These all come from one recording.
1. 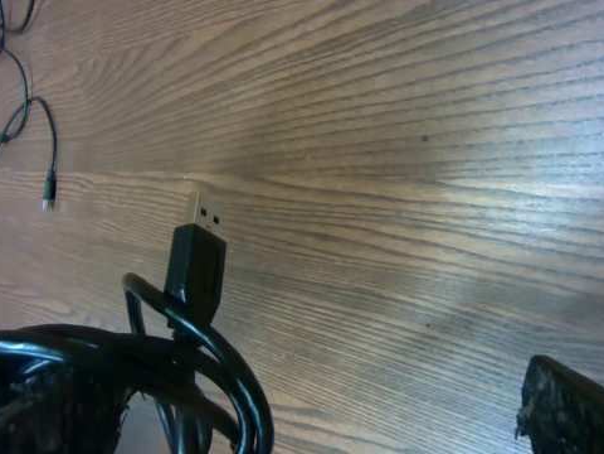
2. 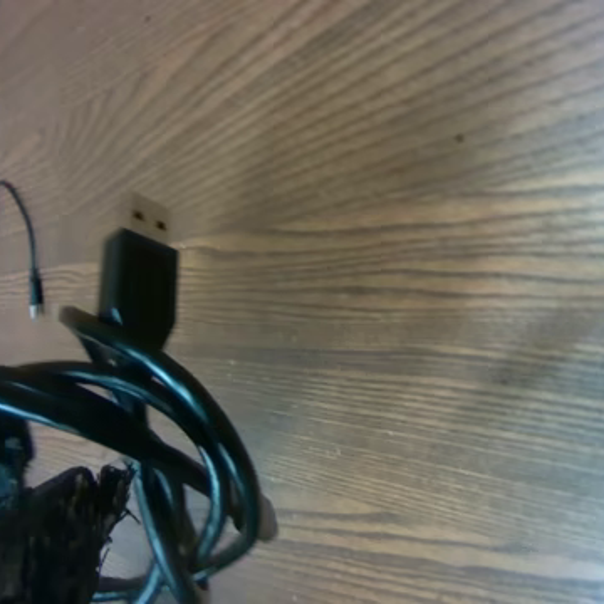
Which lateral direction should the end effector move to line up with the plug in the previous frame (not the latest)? left
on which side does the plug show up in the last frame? left
